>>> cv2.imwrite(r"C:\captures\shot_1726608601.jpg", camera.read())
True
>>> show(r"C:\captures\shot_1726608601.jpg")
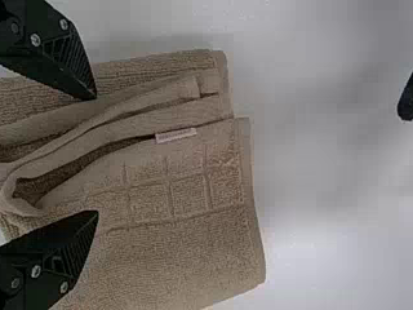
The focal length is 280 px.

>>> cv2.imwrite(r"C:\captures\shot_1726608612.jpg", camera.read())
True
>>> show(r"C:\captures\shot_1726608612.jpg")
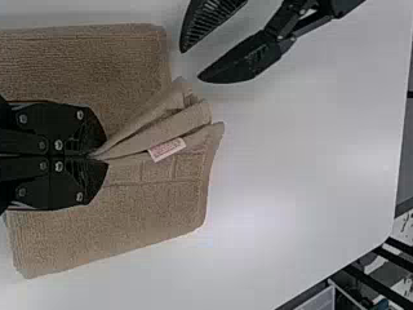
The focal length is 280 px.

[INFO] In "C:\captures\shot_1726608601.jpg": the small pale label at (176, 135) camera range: 19.9 centimeters
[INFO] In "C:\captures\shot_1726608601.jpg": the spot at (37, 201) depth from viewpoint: 18.4 centimeters
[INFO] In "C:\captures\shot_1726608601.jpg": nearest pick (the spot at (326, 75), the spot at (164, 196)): the spot at (164, 196)
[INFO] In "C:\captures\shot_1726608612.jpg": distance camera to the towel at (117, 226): 28.0 centimeters
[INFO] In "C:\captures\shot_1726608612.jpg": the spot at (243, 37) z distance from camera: 33.0 centimeters
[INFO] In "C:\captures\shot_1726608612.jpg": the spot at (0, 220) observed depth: 25.3 centimeters
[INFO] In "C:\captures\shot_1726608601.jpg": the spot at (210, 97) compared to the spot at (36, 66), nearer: the spot at (36, 66)
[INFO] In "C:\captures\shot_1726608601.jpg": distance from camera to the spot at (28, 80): 18.3 centimeters
